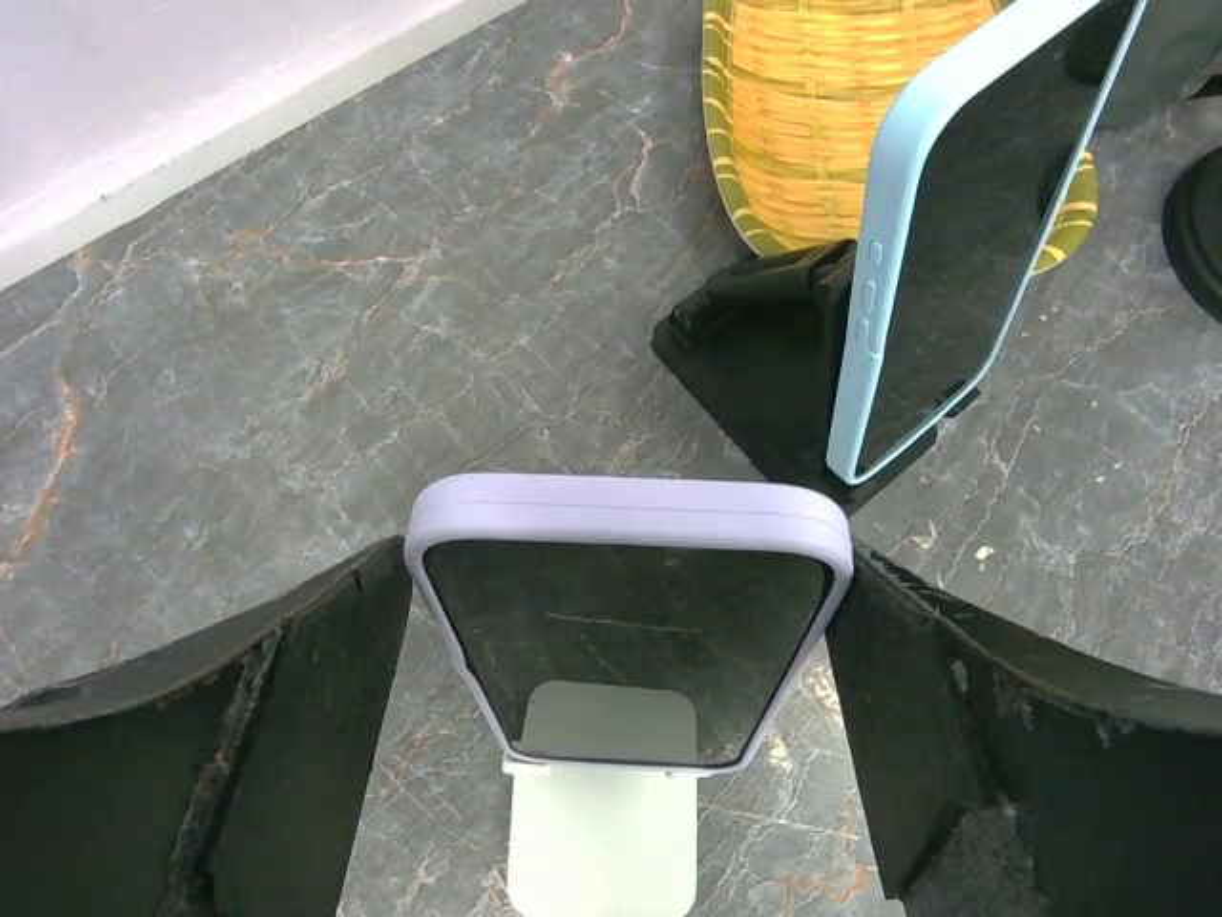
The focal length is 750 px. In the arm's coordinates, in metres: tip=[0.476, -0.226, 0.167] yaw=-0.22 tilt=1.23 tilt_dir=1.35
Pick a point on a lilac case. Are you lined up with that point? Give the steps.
Lilac case: at (503, 507)
Going straight down, the gripper lands at: (613, 555)
Offset right in the picture ≈ -0.017 m
Offset up in the picture ≈ -0.001 m
Picture right, in the arm's axes = (cos(yaw), sin(yaw)) = (cos(-0.22), sin(-0.22)) = (0.976, -0.218)
Picture up, in the arm's axes = (-sin(yaw), cos(yaw)) = (0.218, 0.976)
Move = offset right · picture right + offset up · picture up = -0.017 · (0.976, -0.218) + (-0.001) · (0.218, 0.976) = (-0.017, 0.003) m
Target = tip + move = (0.476, -0.226) + (-0.017, 0.003) = (0.459, -0.223) m
Length of the move = √((-0.017)² + 0.003²) = 0.017 m
Lined up (within 0.02 m)? 0.017 < 0.02, so yes
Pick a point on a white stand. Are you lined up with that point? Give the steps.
White stand: at (600, 831)
Going straight down, the gripper lands at: (613, 555)
Offset right in the picture ≈ -0.006 m
Offset up in the picture ≈ -0.066 m
Picture right, in the arm's axes = (cos(yaw), sin(yaw)) = (cos(-0.22), sin(-0.22)) = (0.976, -0.218)
Picture up, in the arm's axes = (-sin(yaw), cos(yaw)) = (0.218, 0.976)
Move = offset right · picture right + offset up · picture up = -0.006 · (0.976, -0.218) + (-0.066) · (0.218, 0.976) = (-0.020, -0.063) m
Target = tip + move = (0.476, -0.226) + (-0.020, -0.063) = (0.456, -0.289) m
Length of the move = √((-0.020)² + (-0.063)²) = 0.066 m
Lined up (within 0.02 m)? 0.066 ≥ 0.02, so no
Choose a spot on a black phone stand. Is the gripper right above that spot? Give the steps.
Black phone stand: at (753, 342)
Going straight down, the gripper lands at: (613, 555)
Offset right in the picture ≈ 0.057 m
Offset up in the picture ≈ 0.121 m
Picture right, in the arm's axes = (cos(yaw), sin(yaw)) = (cos(-0.22), sin(-0.22)) = (0.976, -0.218)
Picture up, in the arm's axes = (-sin(yaw), cos(yaw)) = (0.218, 0.976)
Move = offset right · picture right + offset up · picture up = 0.057 · (0.976, -0.218) + 0.121 · (0.218, 0.976) = (0.082, 0.106) m
Target = tip + move = (0.476, -0.226) + (0.082, 0.106) = (0.558, -0.120) m
Length of the move = √(0.082² + 0.106²) = 0.134 m
Lined up (within 0.02 m)? 0.134 ≥ 0.02, so no
